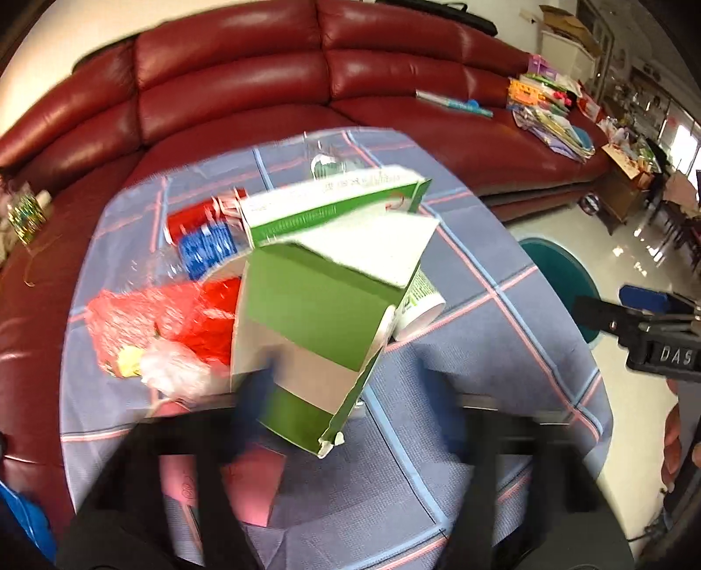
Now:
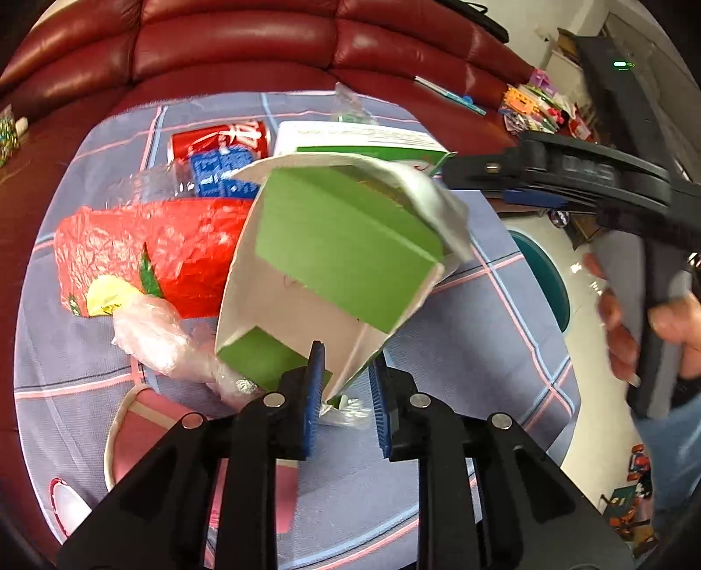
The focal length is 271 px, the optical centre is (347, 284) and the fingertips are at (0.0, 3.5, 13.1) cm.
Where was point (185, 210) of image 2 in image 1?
[178, 294]
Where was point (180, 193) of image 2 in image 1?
[176, 275]
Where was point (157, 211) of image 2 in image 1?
[160, 296]
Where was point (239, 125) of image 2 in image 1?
[222, 197]
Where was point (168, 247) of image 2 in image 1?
[172, 323]
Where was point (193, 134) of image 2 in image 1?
[184, 214]
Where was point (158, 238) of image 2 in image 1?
[163, 317]
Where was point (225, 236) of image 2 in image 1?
[210, 314]
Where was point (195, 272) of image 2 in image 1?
[198, 342]
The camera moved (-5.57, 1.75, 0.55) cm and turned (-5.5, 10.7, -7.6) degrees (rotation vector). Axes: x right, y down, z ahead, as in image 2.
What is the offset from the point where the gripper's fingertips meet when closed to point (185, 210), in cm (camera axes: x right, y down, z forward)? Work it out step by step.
Same point in image 1: (178, 294)
Lens distortion: too large to triangulate
Depth ≈ 13.4 cm
Right of the camera ≈ -9.5 cm
Down from the camera ≈ -4.3 cm
From the fingertips = (right, down, depth) - fingertips = (-9.5, -4.3, 13.4) - (0.0, 3.5, 13.1) = (-9.5, -7.8, 0.3) cm
Would the fingertips close on that exact spot? no
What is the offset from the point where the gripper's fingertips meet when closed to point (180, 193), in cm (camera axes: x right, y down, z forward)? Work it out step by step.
Same point in image 1: (176, 275)
Lens distortion: too large to triangulate
Depth ≈ 15.1 cm
Right of the camera ≈ -11.3 cm
Down from the camera ≈ -6.2 cm
From the fingertips = (right, down, depth) - fingertips = (-11.3, -6.2, 15.1) - (0.0, 3.5, 13.1) = (-11.3, -9.7, 2.0) cm
Would the fingertips close on that exact spot? no
